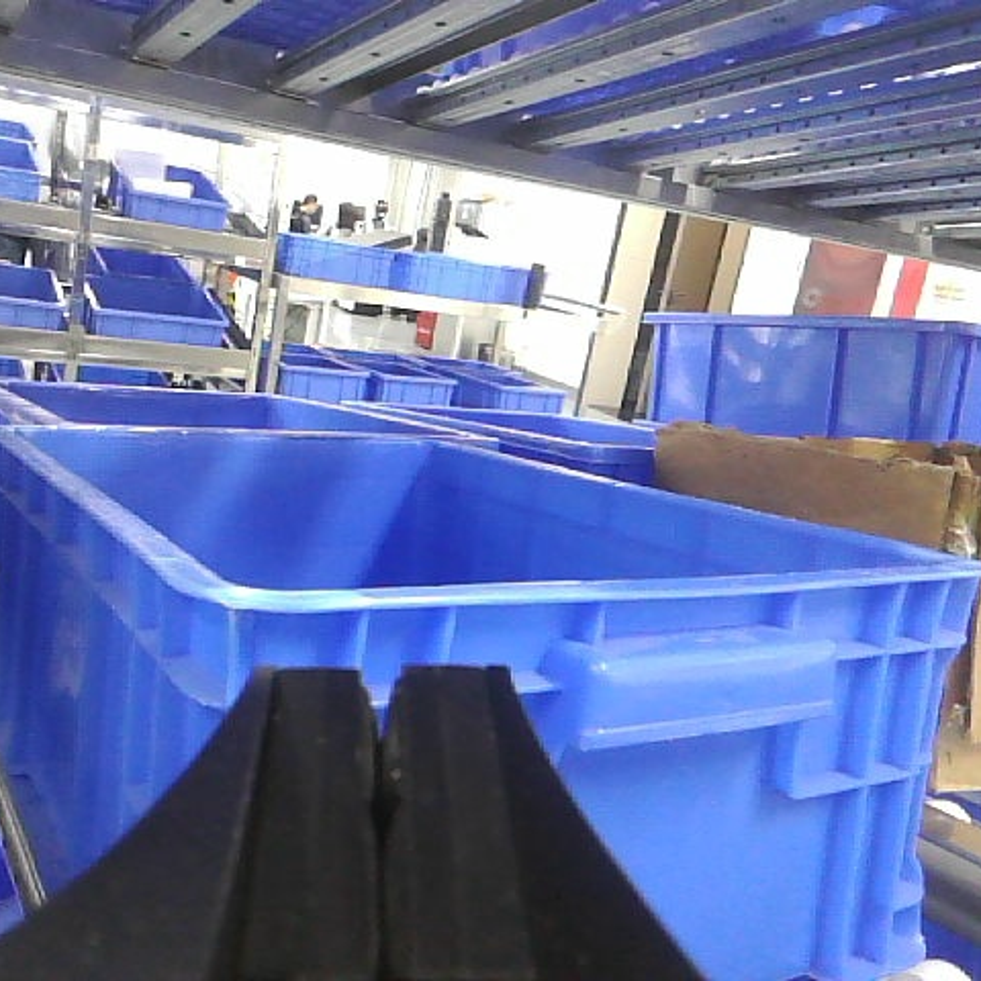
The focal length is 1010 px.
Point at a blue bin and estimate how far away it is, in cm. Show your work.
Position in the image: (773, 377)
Edges: (654, 369), (942, 380)
Span in pixels = √((942 - 654)² + (380 - 369)²) = 288 px
Physical span ≈ 29.4 cm
Distance from the camera = focal length × physical span / span in pixels = 1010 × 29.4 / 288 = 103.1 cm
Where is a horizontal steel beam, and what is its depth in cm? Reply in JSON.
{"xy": [941, 41], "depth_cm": 74.2}
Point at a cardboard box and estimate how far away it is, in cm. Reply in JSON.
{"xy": [953, 499], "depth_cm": 61.5}
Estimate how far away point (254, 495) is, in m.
0.681
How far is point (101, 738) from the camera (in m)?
0.347
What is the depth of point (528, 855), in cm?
8.1
